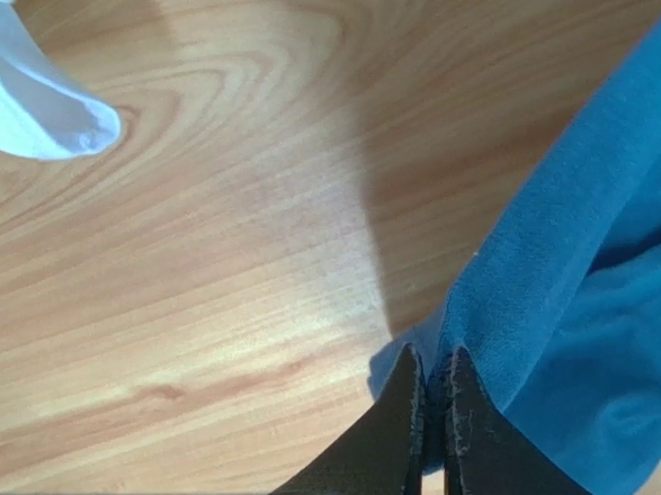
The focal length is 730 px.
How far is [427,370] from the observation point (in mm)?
126

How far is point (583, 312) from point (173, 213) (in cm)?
17.4

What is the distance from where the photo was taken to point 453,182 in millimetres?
295

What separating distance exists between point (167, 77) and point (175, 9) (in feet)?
0.080

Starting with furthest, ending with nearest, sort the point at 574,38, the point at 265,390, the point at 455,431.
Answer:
the point at 265,390 → the point at 574,38 → the point at 455,431

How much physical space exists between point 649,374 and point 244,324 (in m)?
0.179

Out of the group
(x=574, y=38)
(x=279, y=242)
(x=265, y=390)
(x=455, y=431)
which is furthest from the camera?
(x=265, y=390)

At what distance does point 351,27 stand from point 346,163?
2.05 inches

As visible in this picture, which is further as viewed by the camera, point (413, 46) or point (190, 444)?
point (190, 444)

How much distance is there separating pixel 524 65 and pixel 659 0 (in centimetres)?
5.7

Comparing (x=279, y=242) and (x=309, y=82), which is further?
(x=279, y=242)

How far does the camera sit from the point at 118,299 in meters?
0.320

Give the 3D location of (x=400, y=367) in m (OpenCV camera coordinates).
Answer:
(0.012, 0.021, 0.126)

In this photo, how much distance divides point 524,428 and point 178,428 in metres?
0.156

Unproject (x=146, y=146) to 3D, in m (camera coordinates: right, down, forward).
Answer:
(-0.069, -0.039, 0.296)

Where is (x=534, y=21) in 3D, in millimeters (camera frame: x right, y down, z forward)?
(77, -85, 270)

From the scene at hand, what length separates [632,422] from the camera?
11.99 inches

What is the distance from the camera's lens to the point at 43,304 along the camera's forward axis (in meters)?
0.323

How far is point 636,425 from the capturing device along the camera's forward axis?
30.5cm

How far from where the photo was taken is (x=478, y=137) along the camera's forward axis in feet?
0.944

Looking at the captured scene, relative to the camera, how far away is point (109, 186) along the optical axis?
30.2cm

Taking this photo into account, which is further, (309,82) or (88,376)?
(88,376)

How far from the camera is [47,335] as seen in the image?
1.076 feet
